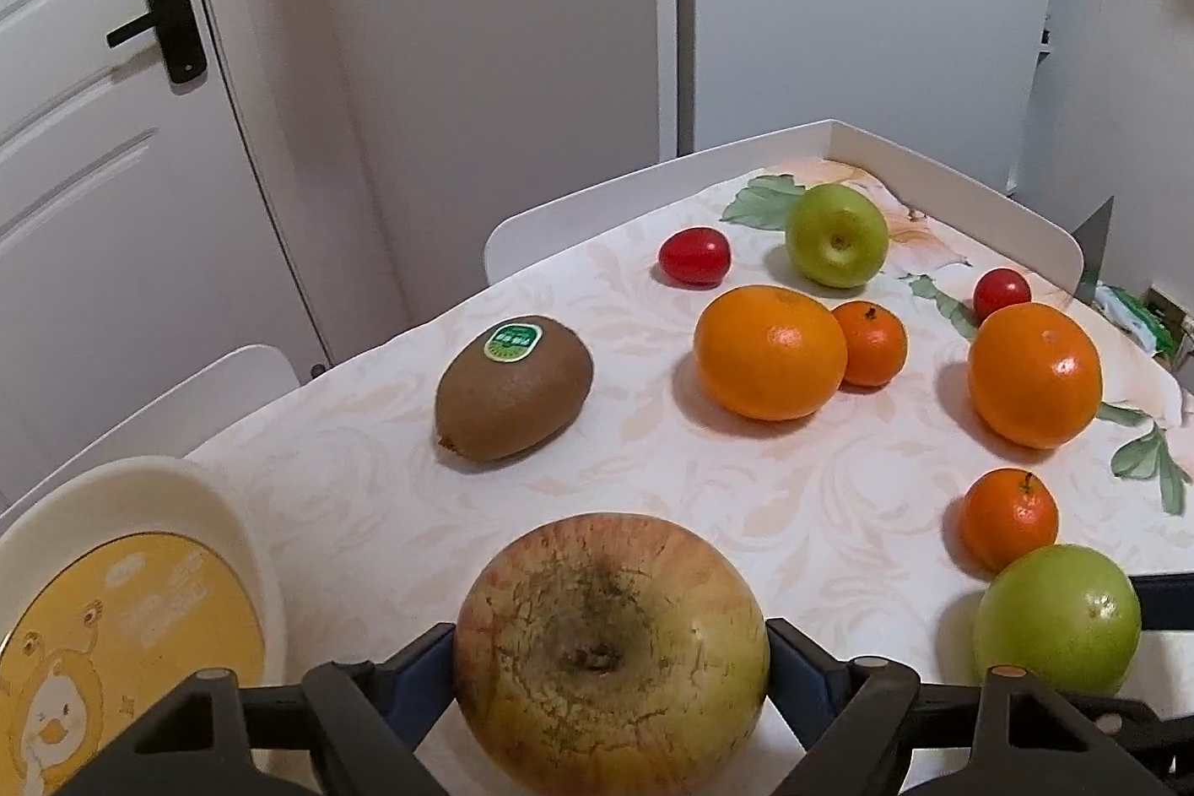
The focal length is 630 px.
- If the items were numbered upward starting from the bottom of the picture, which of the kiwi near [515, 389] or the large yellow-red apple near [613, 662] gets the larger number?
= the kiwi
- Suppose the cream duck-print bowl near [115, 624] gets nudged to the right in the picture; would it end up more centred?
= yes
